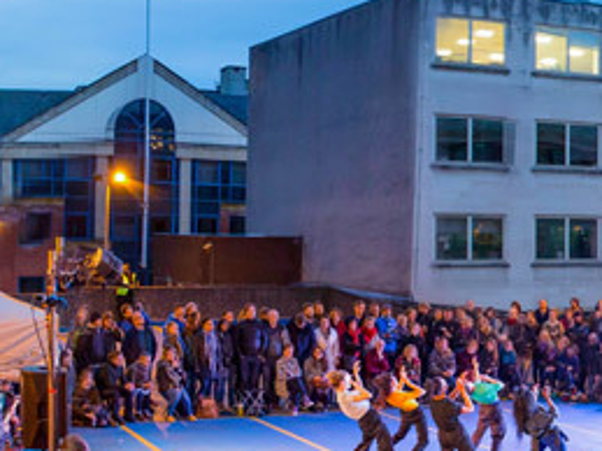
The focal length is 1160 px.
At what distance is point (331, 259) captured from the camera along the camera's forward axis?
124 ft

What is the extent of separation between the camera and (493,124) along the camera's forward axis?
3409 centimetres

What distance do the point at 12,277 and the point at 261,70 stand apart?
21074 mm

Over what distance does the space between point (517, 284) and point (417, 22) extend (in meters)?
8.26

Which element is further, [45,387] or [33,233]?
[33,233]

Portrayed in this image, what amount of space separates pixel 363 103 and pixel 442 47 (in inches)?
142

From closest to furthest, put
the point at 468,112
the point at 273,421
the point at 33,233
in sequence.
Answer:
the point at 273,421 → the point at 468,112 → the point at 33,233

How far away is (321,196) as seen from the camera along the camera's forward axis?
38.7 meters

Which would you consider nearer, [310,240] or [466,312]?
[466,312]

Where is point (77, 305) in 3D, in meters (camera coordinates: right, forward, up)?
(-5.89, 32.15, -2.18)

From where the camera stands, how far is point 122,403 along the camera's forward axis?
2196 cm

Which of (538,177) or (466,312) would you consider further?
(538,177)

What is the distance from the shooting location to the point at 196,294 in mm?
33405

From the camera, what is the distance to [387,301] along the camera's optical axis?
33090mm

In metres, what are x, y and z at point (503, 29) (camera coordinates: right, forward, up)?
(6.03, 34.33, 5.87)

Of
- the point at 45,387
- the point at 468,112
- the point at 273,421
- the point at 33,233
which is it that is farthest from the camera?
the point at 33,233

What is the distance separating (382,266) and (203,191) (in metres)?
26.2

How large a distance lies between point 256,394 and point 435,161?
12.2 metres

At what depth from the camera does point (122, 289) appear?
2627 cm

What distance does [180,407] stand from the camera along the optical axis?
2257cm

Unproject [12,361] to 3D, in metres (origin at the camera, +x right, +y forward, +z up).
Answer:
(-3.51, 14.87, -1.69)

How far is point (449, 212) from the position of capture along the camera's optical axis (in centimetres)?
3346

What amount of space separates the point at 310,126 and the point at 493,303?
9.67 m
